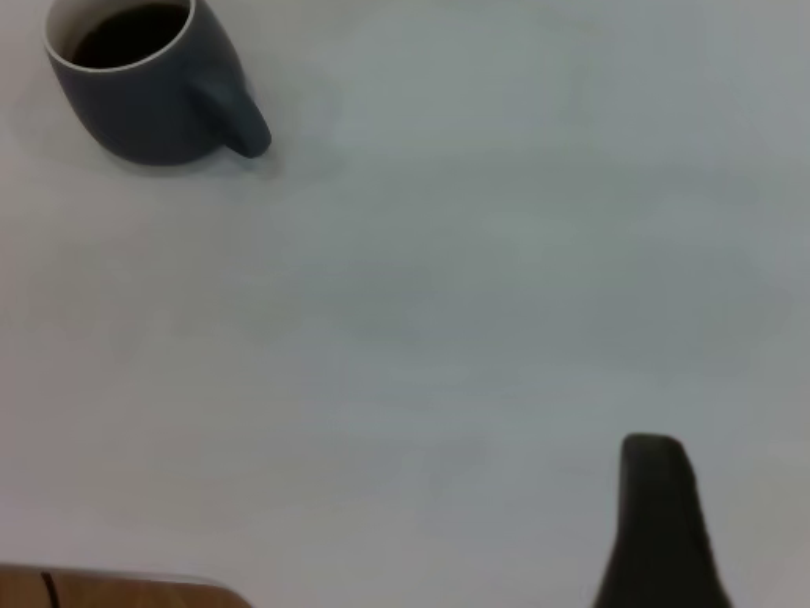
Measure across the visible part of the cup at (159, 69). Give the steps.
Real span ≈ 9.0 cm
Endpoints: (75, 112), (227, 36)
Span in pixels = √((227 - 75)² + (112 - 36)²) = 170 px
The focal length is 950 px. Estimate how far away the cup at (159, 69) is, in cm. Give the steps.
Depth = focal length × real span / span in pixels = 950 × 9.0 / 170 = 50.3 cm
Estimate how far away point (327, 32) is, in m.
0.60
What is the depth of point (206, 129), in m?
0.54
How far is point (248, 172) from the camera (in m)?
0.55
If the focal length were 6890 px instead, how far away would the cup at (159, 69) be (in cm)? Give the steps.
Depth = focal length × real span / span in pixels = 6890 × 9.0 / 170 = 364.8 cm
